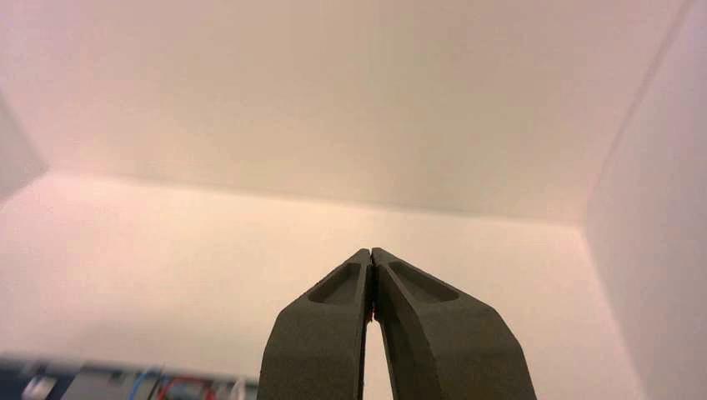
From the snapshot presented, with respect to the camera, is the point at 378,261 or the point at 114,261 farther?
the point at 114,261

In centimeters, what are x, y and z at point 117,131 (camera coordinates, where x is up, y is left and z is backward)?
(11.8, 38.5, -58.8)

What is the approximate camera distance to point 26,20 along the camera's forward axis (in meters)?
0.50

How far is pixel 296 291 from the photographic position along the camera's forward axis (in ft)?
1.56

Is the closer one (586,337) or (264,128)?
(586,337)

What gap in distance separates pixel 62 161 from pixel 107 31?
0.988ft

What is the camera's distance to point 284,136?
542 mm

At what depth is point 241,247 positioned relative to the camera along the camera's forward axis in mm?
540

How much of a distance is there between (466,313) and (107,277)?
573mm

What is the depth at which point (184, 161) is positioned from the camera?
603mm

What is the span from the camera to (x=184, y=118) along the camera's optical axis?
0.55 metres

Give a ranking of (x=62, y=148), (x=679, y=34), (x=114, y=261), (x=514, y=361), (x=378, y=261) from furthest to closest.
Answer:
(x=62, y=148)
(x=114, y=261)
(x=679, y=34)
(x=378, y=261)
(x=514, y=361)

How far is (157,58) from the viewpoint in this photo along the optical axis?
0.50 meters

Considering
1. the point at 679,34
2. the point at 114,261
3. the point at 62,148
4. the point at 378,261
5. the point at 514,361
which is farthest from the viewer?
the point at 62,148

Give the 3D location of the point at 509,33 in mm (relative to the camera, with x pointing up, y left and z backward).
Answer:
(203, -195, -425)

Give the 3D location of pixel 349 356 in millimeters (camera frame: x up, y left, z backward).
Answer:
(-31, 0, -70)

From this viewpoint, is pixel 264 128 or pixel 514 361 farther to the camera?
pixel 264 128

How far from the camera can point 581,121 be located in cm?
47.8

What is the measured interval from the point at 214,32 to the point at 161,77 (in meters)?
0.12

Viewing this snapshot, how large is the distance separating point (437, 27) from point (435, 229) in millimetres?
293

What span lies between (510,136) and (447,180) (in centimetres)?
11.2

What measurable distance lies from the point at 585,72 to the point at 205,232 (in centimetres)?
58.4

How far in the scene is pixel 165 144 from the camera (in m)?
0.59
